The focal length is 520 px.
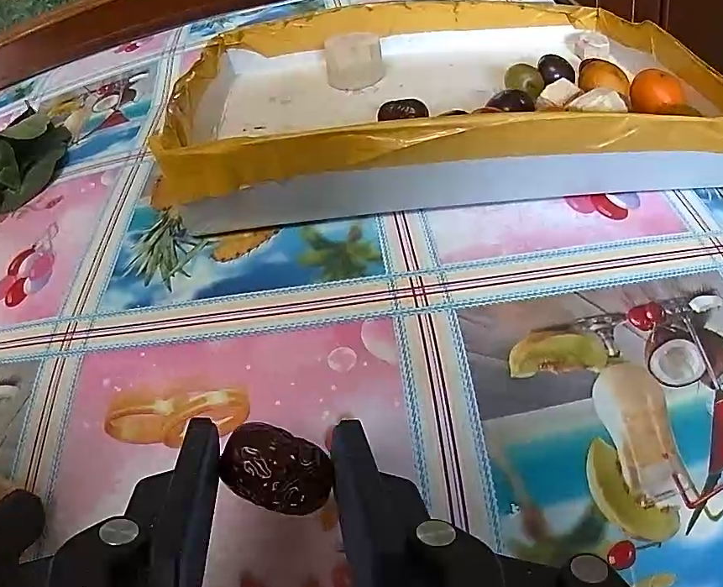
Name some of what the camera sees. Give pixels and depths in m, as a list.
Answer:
- dark red date (275, 478): 0.107 m
- yellow-rimmed tray (446, 144): 0.195 m

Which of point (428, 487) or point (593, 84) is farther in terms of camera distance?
point (593, 84)

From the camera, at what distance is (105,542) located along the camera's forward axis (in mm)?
68

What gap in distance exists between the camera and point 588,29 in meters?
0.33

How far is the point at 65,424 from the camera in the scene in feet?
0.55

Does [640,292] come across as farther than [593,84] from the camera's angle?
No

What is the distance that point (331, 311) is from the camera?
0.19m

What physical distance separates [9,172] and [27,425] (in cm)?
21.0

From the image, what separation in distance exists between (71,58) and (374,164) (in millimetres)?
1189

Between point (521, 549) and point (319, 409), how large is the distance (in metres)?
0.08

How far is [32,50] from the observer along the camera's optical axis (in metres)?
0.97

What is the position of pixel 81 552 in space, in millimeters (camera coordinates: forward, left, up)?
(64, 42, -41)

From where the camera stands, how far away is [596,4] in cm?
105.2

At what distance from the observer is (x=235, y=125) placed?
0.988 ft

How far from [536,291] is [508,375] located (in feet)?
0.13

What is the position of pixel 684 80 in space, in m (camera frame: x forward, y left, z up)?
(0.246, -0.200, 0.124)

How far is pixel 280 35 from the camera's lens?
0.33 m

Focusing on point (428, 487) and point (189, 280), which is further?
point (189, 280)
